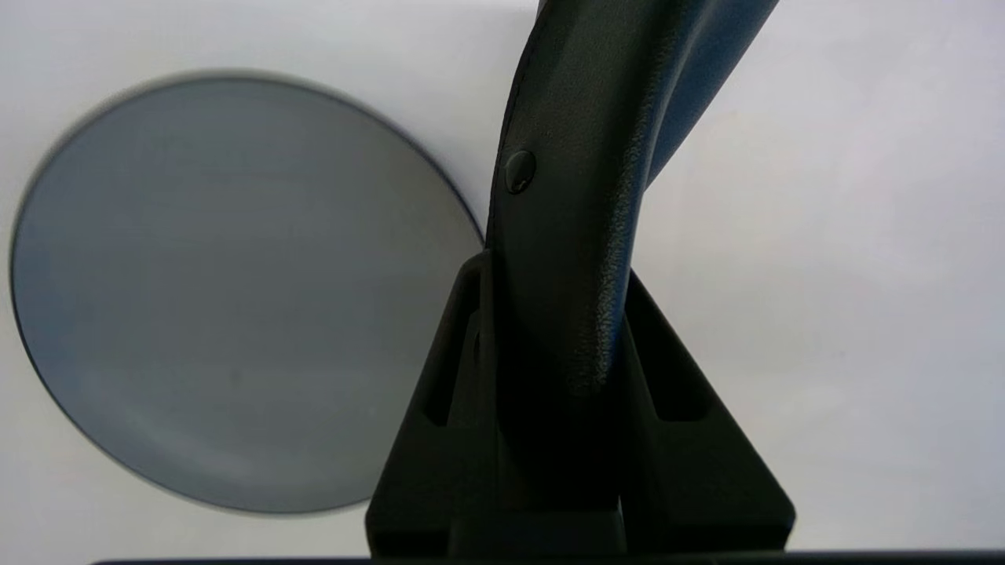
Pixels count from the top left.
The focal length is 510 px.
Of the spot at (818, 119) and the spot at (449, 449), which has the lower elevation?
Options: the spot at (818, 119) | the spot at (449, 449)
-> the spot at (818, 119)
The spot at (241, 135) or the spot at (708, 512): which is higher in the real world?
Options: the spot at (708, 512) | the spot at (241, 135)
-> the spot at (708, 512)
